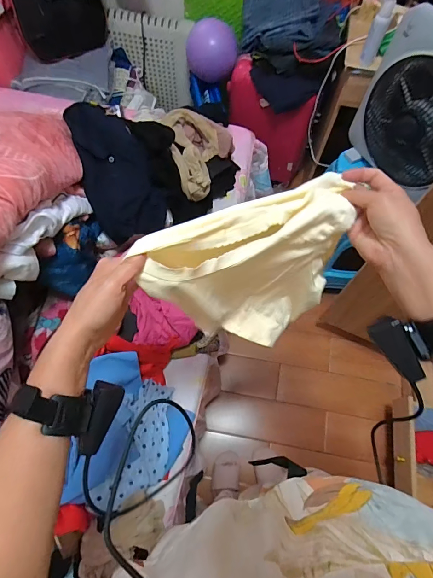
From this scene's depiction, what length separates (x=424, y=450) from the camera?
3.638ft

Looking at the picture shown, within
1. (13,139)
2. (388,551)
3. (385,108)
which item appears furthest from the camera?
(385,108)

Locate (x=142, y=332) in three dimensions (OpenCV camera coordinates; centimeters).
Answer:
(-17.1, 10.2, 79.3)

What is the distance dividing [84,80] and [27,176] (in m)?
1.139

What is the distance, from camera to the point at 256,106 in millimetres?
1404

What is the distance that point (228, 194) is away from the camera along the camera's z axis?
1.133 m

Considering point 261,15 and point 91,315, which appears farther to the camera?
point 261,15

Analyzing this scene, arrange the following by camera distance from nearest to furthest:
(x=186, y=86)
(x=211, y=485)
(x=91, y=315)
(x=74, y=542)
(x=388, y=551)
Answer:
1. (x=388, y=551)
2. (x=91, y=315)
3. (x=74, y=542)
4. (x=211, y=485)
5. (x=186, y=86)

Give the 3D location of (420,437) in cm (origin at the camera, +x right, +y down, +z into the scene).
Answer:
(68.4, 49.8, 111.6)

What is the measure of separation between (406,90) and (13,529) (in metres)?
1.204

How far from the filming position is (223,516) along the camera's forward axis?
1.001ft

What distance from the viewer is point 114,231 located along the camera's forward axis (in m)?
0.758

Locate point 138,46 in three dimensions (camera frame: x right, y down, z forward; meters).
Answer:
(-0.342, -1.060, 1.532)

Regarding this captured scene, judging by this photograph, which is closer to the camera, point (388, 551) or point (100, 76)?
point (388, 551)

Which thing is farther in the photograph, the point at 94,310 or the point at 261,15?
the point at 261,15

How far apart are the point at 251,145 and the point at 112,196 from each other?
2.230ft

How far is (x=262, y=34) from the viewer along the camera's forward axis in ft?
4.169

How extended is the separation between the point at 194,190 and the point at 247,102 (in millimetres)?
690

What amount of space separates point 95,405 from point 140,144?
708 millimetres

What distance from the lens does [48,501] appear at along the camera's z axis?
0.976ft

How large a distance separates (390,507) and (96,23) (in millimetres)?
1828

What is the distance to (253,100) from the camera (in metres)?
1.397

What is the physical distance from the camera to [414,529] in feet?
0.806
